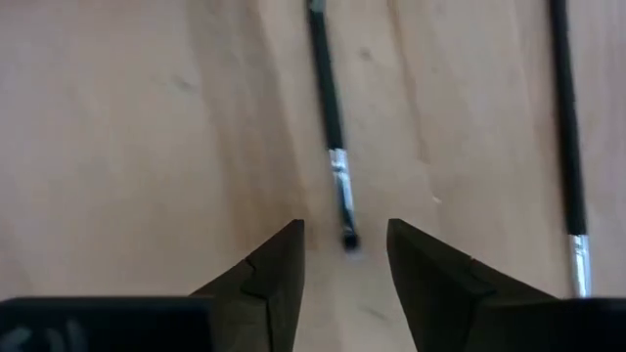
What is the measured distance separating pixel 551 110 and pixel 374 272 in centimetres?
9.6

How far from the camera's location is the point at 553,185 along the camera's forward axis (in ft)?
0.42

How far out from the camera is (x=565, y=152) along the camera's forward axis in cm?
12.5

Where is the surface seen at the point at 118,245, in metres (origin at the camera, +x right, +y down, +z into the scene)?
(-0.065, 0.022, 0.104)

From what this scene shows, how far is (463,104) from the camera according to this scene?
0.12 metres

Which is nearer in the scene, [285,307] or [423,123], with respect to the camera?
[285,307]

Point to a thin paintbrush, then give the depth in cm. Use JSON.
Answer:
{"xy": [331, 127], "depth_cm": 11.0}

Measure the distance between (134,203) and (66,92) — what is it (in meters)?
0.04

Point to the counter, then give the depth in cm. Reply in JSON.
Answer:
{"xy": [116, 147], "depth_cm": 10.2}

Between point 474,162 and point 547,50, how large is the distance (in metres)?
0.05

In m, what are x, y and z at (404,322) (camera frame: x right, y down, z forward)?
(0.035, 0.056, 0.122)

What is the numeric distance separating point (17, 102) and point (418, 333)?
13.5 centimetres

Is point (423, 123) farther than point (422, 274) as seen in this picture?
Yes

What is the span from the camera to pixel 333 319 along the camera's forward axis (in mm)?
118

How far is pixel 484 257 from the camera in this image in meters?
0.13

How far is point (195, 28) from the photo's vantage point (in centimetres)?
10.3

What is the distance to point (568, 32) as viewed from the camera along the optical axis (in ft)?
0.41

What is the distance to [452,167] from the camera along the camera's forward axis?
0.12m

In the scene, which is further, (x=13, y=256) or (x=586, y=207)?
(x=586, y=207)
